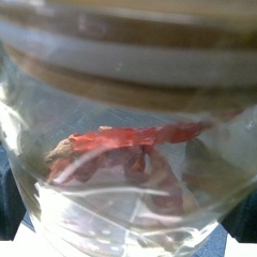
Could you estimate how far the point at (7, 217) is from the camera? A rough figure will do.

67 mm

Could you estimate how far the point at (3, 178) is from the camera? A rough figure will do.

65 mm

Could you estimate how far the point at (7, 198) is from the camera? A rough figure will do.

67 mm

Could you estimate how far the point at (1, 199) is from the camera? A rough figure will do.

66 mm

